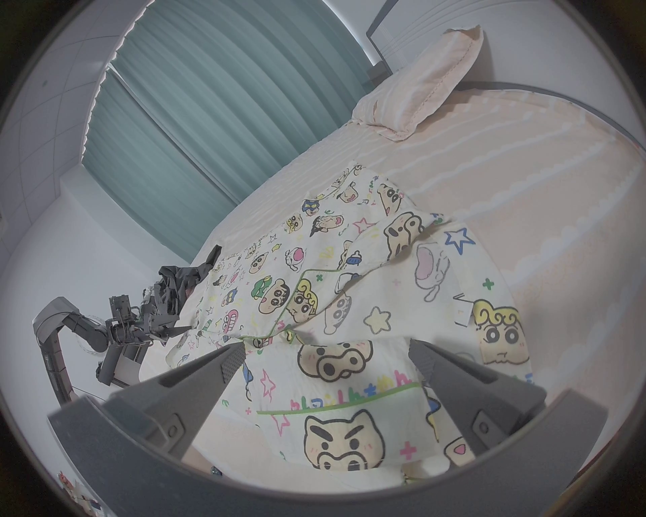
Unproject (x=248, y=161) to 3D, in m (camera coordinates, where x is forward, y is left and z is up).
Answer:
(1.414, 0.695, 0.908)

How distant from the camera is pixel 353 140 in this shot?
1.732ft

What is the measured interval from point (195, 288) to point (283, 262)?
0.58 metres

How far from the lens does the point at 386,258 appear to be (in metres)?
0.15

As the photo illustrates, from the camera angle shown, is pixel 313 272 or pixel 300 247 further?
pixel 300 247

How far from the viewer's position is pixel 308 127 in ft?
4.05

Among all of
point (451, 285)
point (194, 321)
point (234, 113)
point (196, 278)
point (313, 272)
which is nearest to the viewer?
point (451, 285)

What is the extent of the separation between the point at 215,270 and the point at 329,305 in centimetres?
48.1

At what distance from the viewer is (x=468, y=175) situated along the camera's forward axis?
6.51 inches

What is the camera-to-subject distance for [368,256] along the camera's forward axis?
174 mm

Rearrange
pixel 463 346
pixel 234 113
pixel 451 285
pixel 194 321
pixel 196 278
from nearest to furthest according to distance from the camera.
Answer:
pixel 463 346 < pixel 451 285 < pixel 194 321 < pixel 196 278 < pixel 234 113

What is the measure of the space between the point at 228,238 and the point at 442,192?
798 millimetres

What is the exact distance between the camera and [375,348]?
0.10 meters

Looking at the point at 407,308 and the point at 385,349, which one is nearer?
the point at 385,349

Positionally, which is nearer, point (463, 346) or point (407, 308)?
point (463, 346)

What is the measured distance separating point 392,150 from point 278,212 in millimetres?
342

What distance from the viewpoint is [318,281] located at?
197mm

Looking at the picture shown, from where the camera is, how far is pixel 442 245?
12.4 centimetres

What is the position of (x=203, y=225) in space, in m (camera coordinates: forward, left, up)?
(1.853, 1.456, 0.403)

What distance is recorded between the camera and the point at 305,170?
64.3cm

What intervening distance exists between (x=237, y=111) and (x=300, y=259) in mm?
1632

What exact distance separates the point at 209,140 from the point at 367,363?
194.0cm

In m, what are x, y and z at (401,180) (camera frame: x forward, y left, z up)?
(0.236, -0.119, 0.117)
